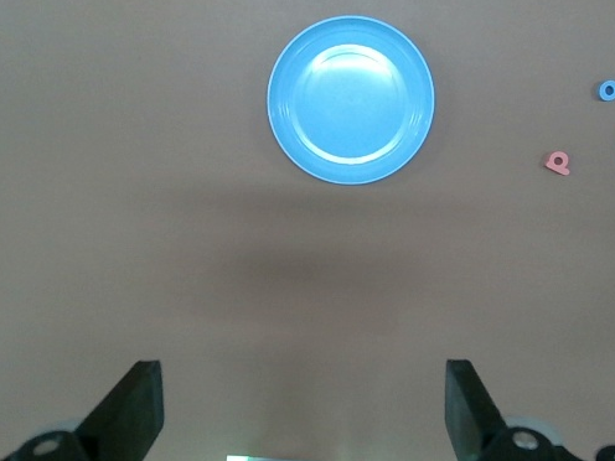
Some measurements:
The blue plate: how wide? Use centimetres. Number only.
19.5
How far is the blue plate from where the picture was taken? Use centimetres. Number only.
58.4
